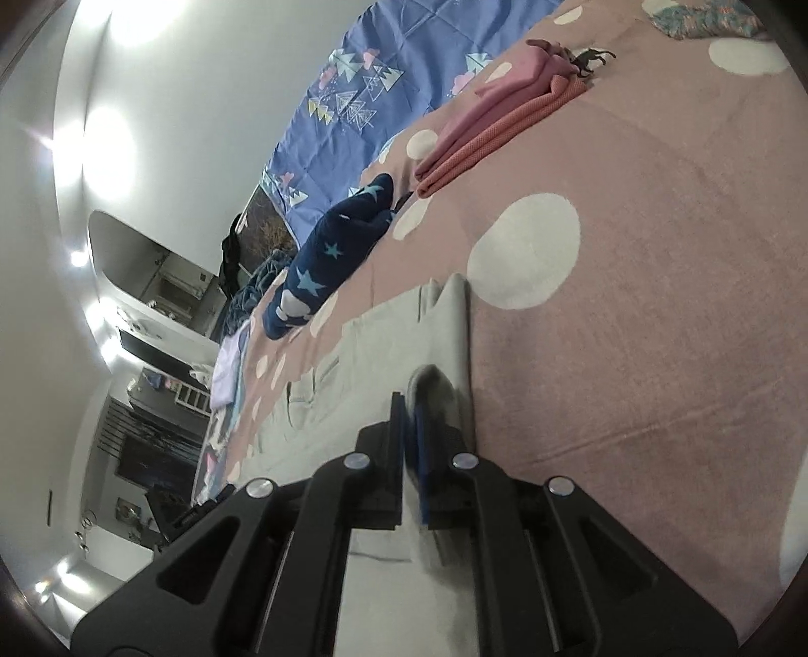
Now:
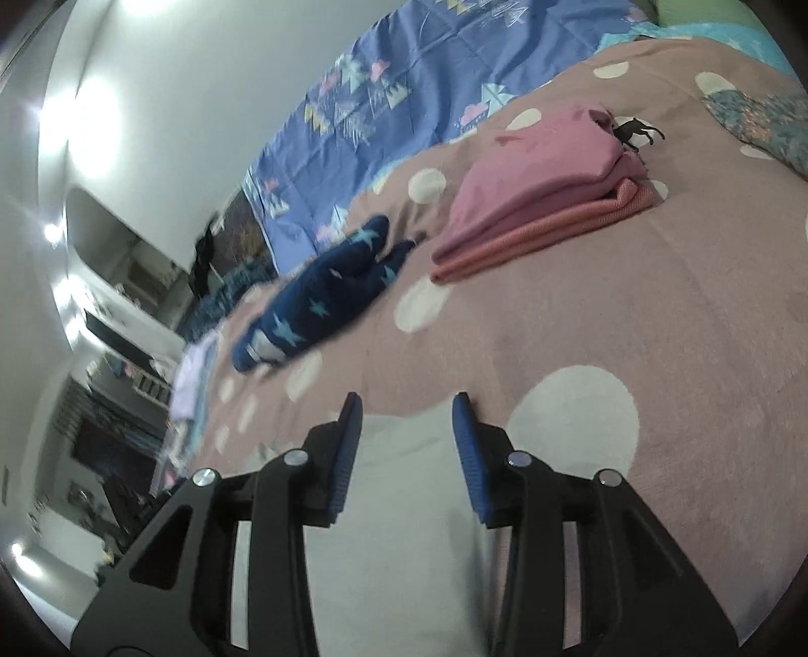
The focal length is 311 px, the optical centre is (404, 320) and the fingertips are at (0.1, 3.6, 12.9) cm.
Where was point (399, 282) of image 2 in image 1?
[398, 215]
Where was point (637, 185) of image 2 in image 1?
[568, 79]
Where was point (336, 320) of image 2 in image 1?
[350, 261]
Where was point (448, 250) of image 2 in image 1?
[427, 167]
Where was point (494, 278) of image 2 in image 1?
[465, 176]
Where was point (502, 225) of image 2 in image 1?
[467, 135]
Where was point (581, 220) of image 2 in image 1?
[526, 115]
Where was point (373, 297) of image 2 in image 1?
[379, 235]
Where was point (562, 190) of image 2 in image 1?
[508, 97]
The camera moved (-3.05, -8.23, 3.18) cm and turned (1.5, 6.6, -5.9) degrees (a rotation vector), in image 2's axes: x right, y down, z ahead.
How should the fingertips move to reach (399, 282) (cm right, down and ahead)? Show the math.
In image 1: (398, 215)
Lens distortion: too large to triangulate
Depth by eye ≈ 34.5 cm
Right of the camera = (x − centre x) × depth / focal length = (399 − 404) × 34.5 / 311 = -0.6 cm
Down from the camera = (y − centre y) × depth / focal length = (282 − 320) × 34.5 / 311 = -4.2 cm
From the fingertips = (right, down, depth) − fingertips = (-0.6, -4.2, 34.5) − (0.1, 3.6, 12.9) = (-0.7, -7.8, 21.6) cm
Between the fingers? no
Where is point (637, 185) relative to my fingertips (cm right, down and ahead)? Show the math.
In image 1: (568, 79)
Lens distortion: significant, but it mostly cancels in the depth
Corrected for the turn = (568, 79) rotated by (-1.5, -6.6, 5.9) degrees = (543, 119)
Disparity in x = 543 − 637 = -94 px
Pixels from centre = 543 − 404 = 139 px
Depth = (focal length × move right − pixels from centre × move ahead) / disparity = (311 × (-3.05) − 139 × 3.18) / (-94) = (-948.55 − 442.02) / (-94) = -1390.57 / (-94) = 14.8 cm
Right of the camera ≈ 15.5 cm
Down from the camera ≈ -9.0 cm
From the fingertips = (right, down, depth) − fingertips = (15.5, -9.0, 14.8) − (0.1, 3.6, 12.9) = (15.4, -12.6, 1.9) cm
Between the fingers? no
